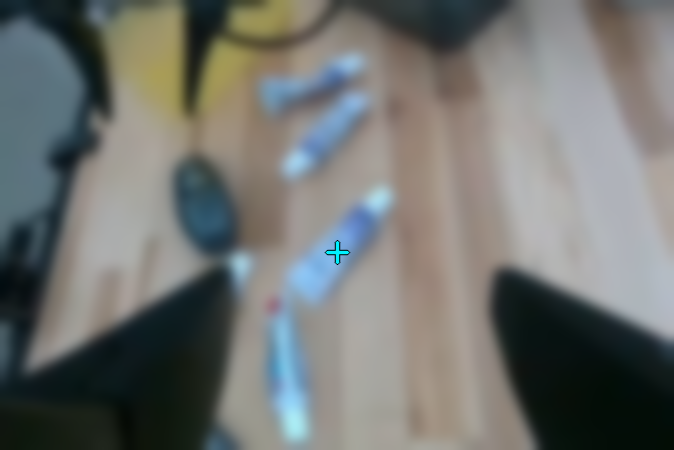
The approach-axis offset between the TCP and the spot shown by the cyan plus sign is 27.1 centimetres.
